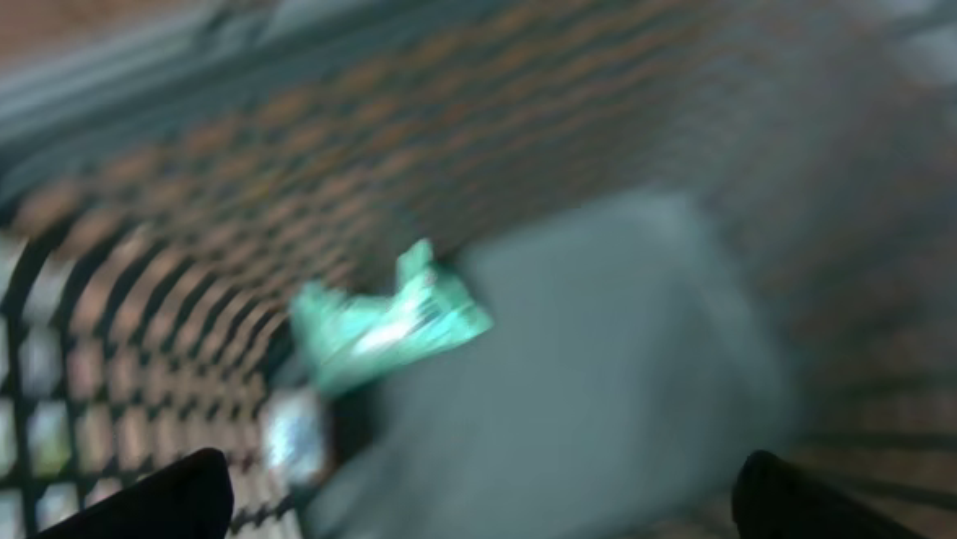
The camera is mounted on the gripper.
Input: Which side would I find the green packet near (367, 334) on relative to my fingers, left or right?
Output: Left, I think.
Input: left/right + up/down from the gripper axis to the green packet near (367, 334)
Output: Shift 8.2 cm left and 12.1 cm down.
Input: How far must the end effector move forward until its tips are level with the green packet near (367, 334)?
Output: Around 25.7 cm forward.
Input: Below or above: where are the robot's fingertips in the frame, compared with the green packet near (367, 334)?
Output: The robot's fingertips appear below the green packet near (367, 334) in the frame.
